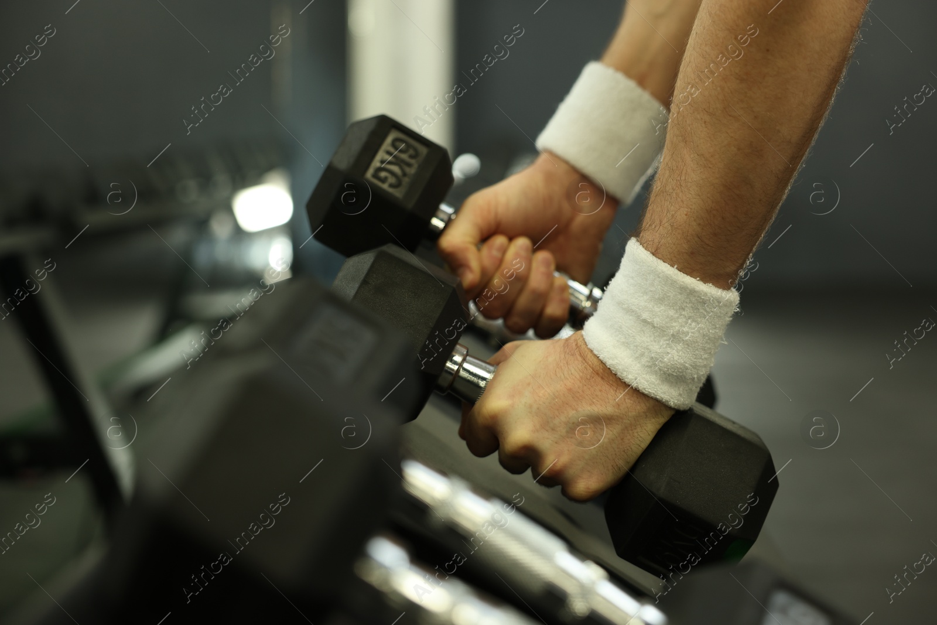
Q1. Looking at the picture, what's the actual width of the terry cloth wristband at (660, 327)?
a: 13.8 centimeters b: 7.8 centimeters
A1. b

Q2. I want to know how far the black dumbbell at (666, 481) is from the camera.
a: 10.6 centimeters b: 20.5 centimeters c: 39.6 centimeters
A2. c

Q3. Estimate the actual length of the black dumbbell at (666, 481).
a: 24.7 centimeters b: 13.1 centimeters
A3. a

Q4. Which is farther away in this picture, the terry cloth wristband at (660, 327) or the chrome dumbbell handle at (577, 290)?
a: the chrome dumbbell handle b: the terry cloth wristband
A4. a

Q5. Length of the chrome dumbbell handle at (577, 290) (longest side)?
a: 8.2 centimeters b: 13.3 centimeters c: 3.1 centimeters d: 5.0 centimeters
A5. b

